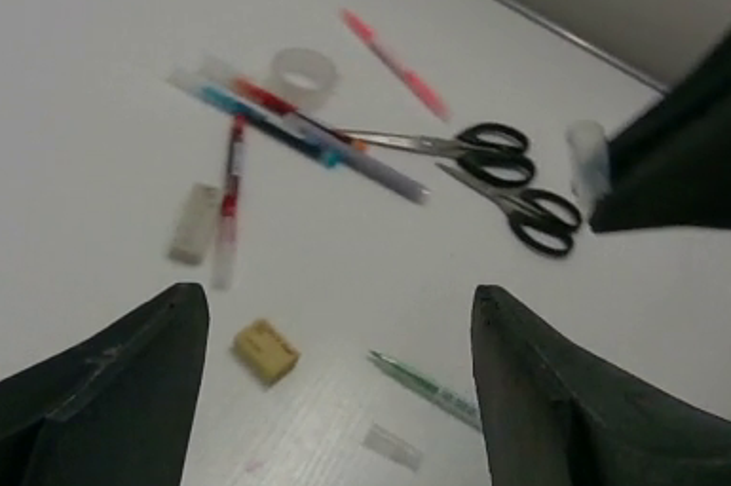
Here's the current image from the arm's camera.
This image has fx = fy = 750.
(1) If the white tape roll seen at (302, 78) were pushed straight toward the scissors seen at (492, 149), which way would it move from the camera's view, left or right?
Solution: Right
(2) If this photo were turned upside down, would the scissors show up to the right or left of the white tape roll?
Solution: Left
